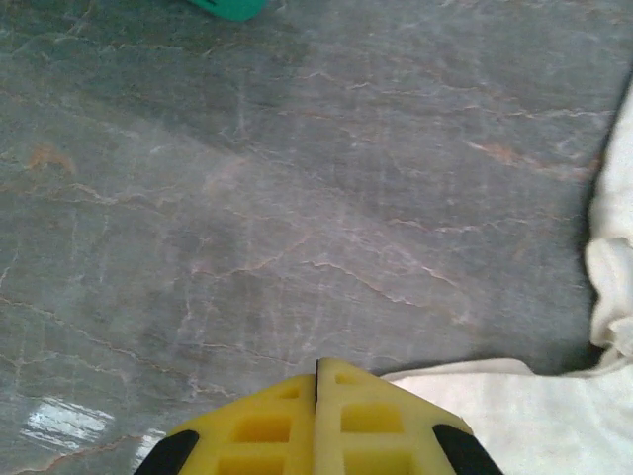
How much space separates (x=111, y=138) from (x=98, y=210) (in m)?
0.03

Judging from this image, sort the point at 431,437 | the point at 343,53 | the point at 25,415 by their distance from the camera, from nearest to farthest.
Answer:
the point at 431,437 → the point at 25,415 → the point at 343,53

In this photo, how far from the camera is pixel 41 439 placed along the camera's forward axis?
0.17 metres

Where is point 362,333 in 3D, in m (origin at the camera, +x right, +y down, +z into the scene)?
(0.027, 0.051, 0.209)

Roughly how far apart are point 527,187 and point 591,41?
111 mm

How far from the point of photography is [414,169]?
8.58 inches

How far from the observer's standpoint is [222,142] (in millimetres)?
191

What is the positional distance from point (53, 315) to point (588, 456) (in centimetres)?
29.7

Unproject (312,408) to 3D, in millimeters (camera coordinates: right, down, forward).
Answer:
(0, 30, 68)

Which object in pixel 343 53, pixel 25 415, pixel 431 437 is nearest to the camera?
pixel 431 437

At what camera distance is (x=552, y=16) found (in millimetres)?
244

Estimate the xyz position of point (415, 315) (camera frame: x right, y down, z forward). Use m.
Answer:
(0.058, 0.043, 0.218)

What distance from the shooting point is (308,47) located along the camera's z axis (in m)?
0.20

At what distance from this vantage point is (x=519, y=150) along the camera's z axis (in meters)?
0.24

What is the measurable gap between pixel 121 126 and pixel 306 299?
0.398ft

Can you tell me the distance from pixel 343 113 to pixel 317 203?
50mm

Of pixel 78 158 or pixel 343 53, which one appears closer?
pixel 78 158

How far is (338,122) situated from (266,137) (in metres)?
0.04

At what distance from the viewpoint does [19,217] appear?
0.17 m

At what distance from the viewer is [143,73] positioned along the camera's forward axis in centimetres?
18.1

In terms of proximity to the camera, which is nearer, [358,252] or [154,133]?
[154,133]

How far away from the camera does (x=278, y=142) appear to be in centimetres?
19.8
